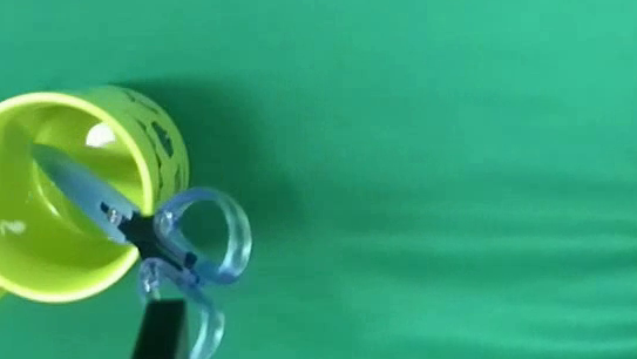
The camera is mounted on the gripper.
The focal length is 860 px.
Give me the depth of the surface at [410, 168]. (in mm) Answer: ~437 mm
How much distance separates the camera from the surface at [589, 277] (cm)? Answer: ~44.6 cm
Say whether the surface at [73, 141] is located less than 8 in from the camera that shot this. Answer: No
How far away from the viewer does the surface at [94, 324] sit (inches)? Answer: ~17.8 in
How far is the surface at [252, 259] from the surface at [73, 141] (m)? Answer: ~0.109 m
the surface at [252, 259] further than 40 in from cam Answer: No
